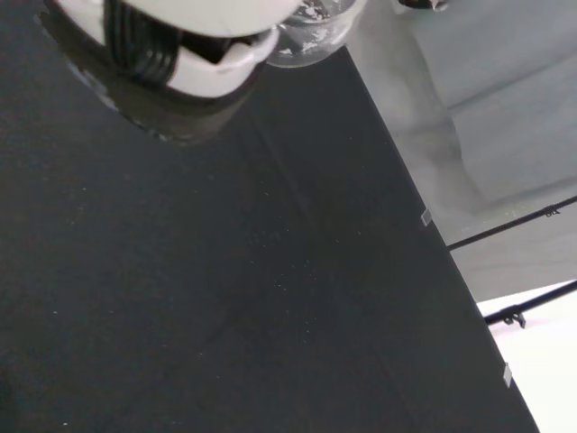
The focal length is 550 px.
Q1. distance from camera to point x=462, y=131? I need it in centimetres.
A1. 103.2

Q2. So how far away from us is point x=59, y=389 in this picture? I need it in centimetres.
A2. 31.0

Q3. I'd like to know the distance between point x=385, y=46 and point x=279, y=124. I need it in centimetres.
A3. 53.5

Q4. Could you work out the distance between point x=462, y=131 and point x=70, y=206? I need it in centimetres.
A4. 83.2

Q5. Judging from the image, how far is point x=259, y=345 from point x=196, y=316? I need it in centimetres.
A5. 6.8

